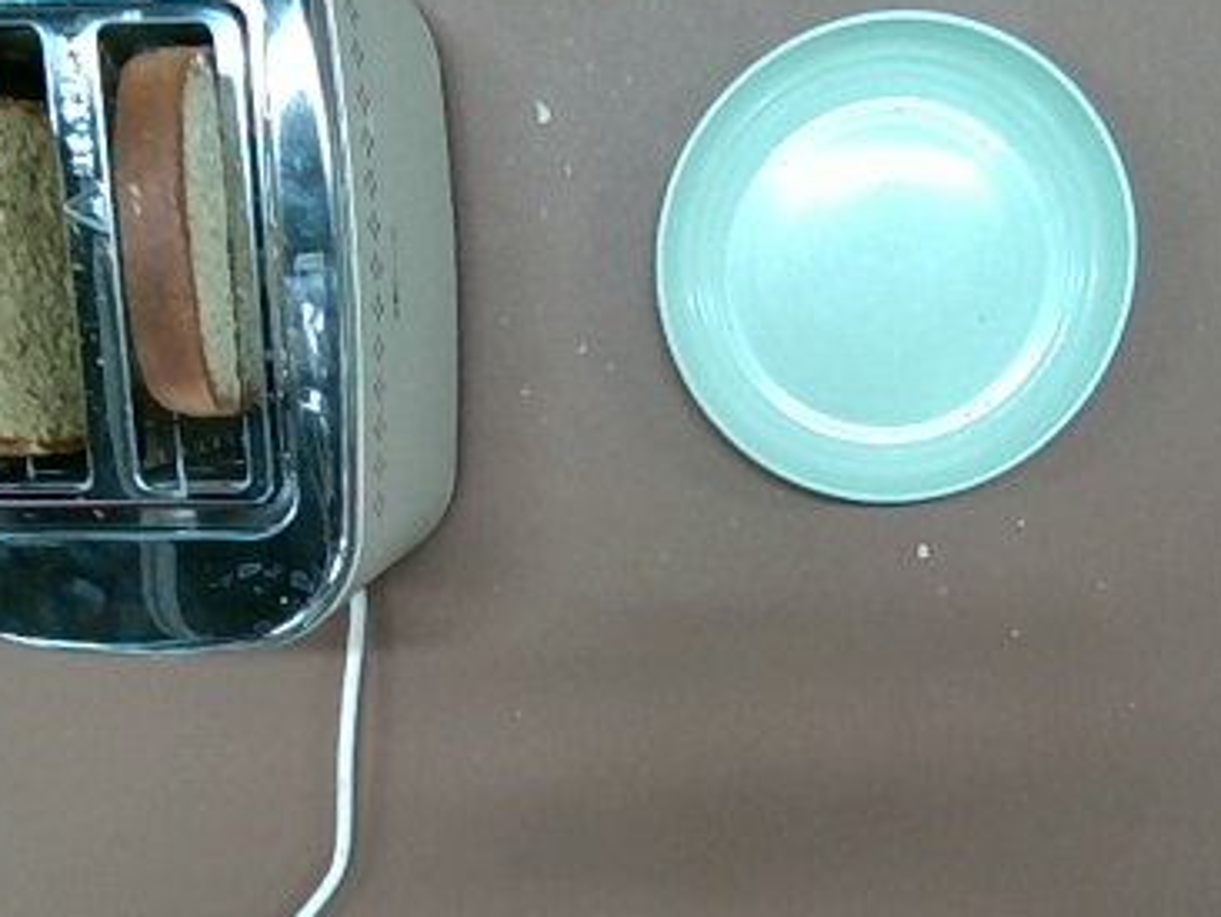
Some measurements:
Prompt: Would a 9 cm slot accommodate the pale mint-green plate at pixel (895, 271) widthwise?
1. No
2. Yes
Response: 1

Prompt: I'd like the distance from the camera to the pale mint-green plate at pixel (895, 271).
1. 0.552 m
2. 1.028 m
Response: 1

